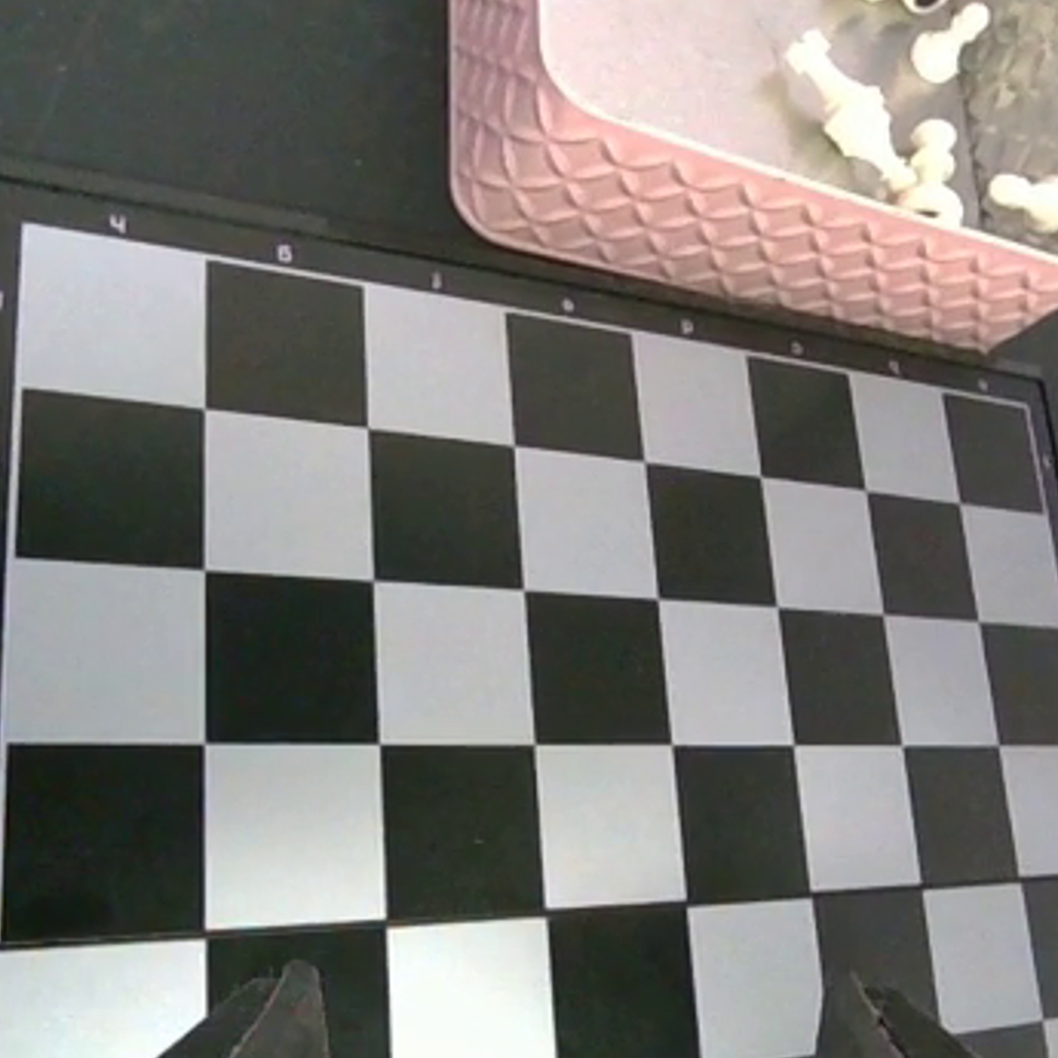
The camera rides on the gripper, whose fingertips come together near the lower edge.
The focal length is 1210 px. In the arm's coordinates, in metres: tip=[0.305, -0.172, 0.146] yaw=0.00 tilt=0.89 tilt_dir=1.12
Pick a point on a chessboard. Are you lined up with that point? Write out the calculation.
Chessboard: pixel (575, 667)
Where the gripper would land if lowered vertically: (229, 1038)
Gap right in the picture ≈ 0.062 m
Gap up in the picture ≈ 0.072 m
Picture right, in the arm's axes = (cos(yaw), sin(yaw)) = (cos(0.00), sin(0.00)) = (1.000, 0.000)
Picture up, in the arm's axes = (-sin(yaw), cos(yaw)) = (0.000, 1.000)
Move = gap right × picture right + gap up × picture up = 0.062 × (1.000, 0.000) + 0.072 × (0.000, 1.000) = (0.062, 0.072) m
Goal = tip + move = (0.305, -0.172) + (0.062, 0.072) = (0.367, -0.100) m
Length of the move = √(0.062² + 0.072²) = 0.095 m
Lined up (within 0.02 m)? 0.095 ≥ 0.02, so no
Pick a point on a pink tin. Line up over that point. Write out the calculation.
Pink tin: pixel (636, 133)
Where the gripper would land if lowered vertically: (229, 1038)
Gap right in the picture ≈ 0.057 m
Gap up in the picture ≈ 0.177 m
Picture right, in the arm's axes = (cos(yaw), sin(yaw)) = (cos(0.00), sin(0.00)) = (1.000, 0.000)
Picture up, in the arm's axes = (-sin(yaw), cos(yaw)) = (0.000, 1.000)
Move = gap right × picture right + gap up × picture up = 0.057 × (1.000, 0.000) + 0.177 × (0.000, 1.000) = (0.057, 0.177) m
Goal = tip + move = (0.305, -0.172) + (0.057, 0.177) = (0.362, 0.005) m
Length of the move = √(0.057² + 0.177²) = 0.186 m
Lined up already (within 0.02 m)? 0.186 ≥ 0.02, so no
